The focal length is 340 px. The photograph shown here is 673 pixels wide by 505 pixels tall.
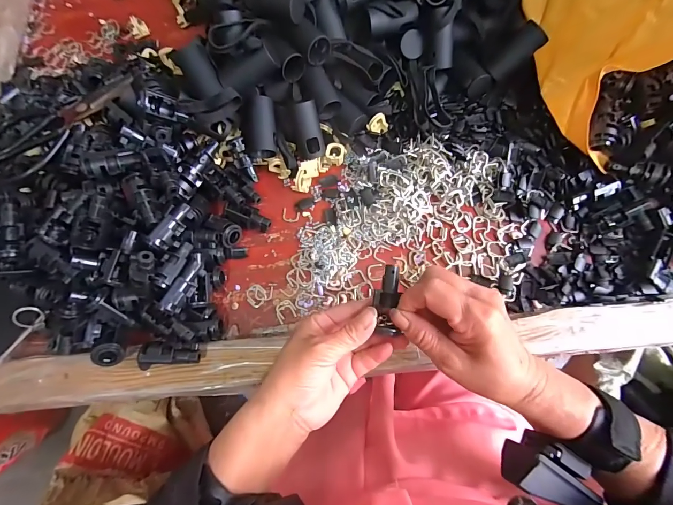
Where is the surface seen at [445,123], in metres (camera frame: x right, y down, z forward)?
(0.128, -0.151, 0.401)

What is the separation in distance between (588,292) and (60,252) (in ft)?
1.70

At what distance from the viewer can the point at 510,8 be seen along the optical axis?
379 mm

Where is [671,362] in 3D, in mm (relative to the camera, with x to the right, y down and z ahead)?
(509, 168, 518)

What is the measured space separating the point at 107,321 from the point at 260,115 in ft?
0.87

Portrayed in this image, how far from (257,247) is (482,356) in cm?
25.9

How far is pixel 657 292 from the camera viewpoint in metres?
0.35

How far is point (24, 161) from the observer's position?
393mm

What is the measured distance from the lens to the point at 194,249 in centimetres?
35.0

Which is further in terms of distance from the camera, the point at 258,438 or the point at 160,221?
the point at 160,221

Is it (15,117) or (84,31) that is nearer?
(15,117)

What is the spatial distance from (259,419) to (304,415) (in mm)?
32

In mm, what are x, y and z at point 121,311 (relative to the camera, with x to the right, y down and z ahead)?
(-211, 58, 335)

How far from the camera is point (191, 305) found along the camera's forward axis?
338mm

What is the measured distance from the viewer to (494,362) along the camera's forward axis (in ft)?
0.72

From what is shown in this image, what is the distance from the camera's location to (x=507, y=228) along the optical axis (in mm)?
390

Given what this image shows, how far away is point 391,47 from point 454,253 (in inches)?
10.12

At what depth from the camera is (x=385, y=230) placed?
387 millimetres

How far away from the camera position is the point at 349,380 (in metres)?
0.28

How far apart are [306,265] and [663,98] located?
436 mm

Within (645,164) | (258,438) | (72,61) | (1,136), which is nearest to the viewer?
(258,438)

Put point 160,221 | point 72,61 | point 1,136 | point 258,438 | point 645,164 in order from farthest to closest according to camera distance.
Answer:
point 72,61 > point 1,136 > point 645,164 > point 160,221 > point 258,438

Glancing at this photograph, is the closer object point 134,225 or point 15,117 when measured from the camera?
point 134,225
